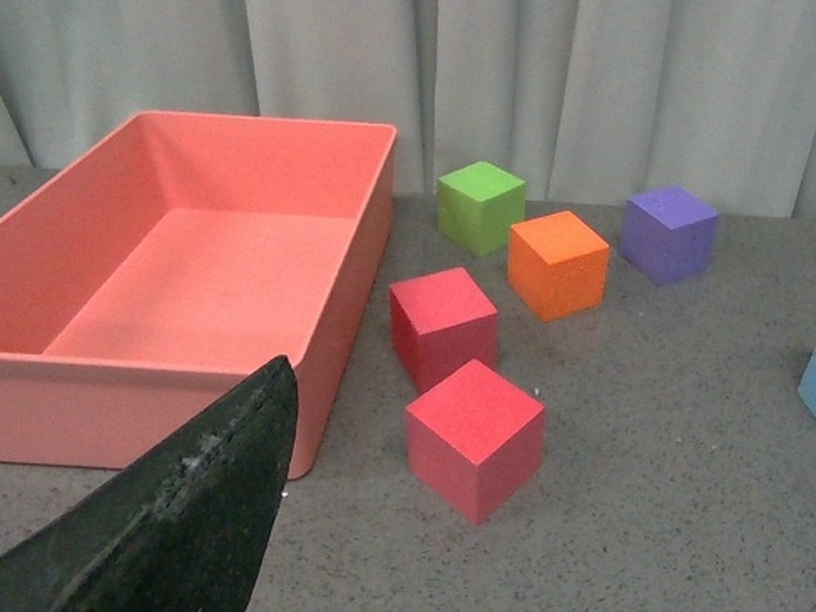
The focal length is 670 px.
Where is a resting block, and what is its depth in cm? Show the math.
Position in the image: (561, 258)
Edges: (545, 215), (571, 312)
Apparent size = √((571 − 545)² + (312 − 215)²) = 100 px
True size ≈ 8.5 cm
Depth = focal length × true size / apparent size = 670 × 8.5 / 100 = 57.0 cm
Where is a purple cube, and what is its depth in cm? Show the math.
Position in the image: (668, 229)
Edges: (659, 285), (676, 187)
Apparent size = √((676 − 659)² + (285 − 187)²) = 99 px
True size ≈ 9.3 cm
Depth = focal length × true size / apparent size = 670 × 9.3 / 99 = 62.9 cm
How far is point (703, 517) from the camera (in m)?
0.405
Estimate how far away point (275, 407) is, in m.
0.090
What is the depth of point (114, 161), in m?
0.569
